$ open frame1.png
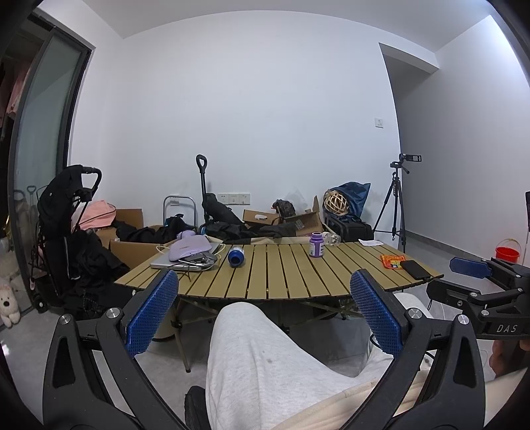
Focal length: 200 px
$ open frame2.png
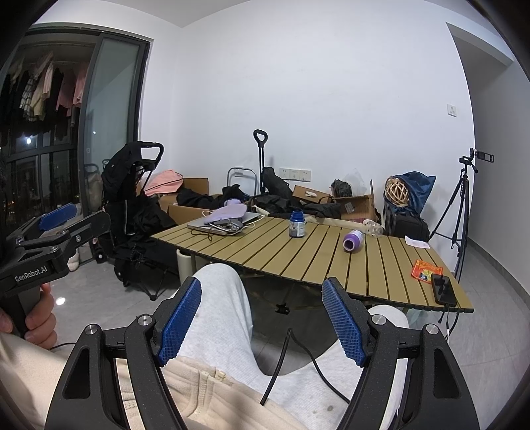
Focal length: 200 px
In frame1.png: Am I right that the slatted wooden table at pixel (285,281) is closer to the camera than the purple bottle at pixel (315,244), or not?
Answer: Yes
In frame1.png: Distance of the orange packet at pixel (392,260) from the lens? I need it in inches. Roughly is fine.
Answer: 28 inches
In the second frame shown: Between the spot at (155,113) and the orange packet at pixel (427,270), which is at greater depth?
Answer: The spot at (155,113)
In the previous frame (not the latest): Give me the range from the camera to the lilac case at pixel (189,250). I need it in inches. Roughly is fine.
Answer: 29 inches
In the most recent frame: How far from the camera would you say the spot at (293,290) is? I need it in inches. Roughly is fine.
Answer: 27 inches
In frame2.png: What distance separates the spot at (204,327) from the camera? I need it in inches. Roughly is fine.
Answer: 12 inches
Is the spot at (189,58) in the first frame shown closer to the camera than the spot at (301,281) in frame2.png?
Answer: No
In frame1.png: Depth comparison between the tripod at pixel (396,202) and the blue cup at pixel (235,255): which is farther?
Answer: The tripod
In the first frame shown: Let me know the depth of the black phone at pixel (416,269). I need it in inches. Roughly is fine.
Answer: 23 inches
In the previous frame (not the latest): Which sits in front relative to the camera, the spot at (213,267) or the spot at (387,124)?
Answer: The spot at (213,267)
